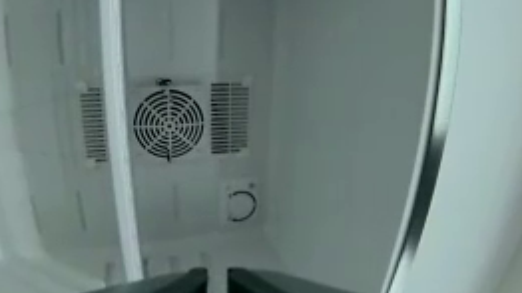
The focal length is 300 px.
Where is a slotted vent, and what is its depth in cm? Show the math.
Pixel: (228, 106)
Edge pixels: (230, 82), (230, 154)
Apparent size = 154 - 82 = 72 px
Physical size ~ 8.9 cm
Distance from the camera = focal length * physical size / apparent size = 300 * 8.9 / 72 = 37.1 cm
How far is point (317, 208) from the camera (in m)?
0.277
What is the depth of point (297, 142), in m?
0.310
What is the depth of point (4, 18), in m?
0.276
